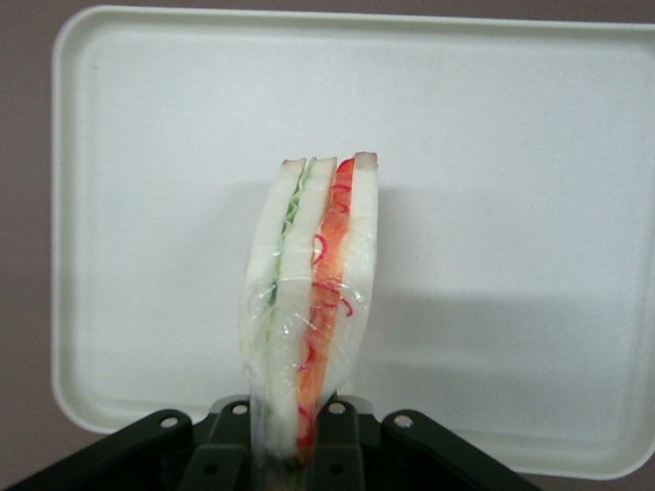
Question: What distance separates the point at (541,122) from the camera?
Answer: about 23.5 centimetres

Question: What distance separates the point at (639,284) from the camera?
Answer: about 23.9 centimetres

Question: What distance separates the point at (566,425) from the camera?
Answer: about 24.9 centimetres

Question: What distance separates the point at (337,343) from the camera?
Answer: about 12.7 centimetres

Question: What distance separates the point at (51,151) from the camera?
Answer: about 25.6 centimetres

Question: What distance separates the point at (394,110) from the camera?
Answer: about 23.9 centimetres

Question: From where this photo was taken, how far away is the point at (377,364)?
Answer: about 25.2 centimetres

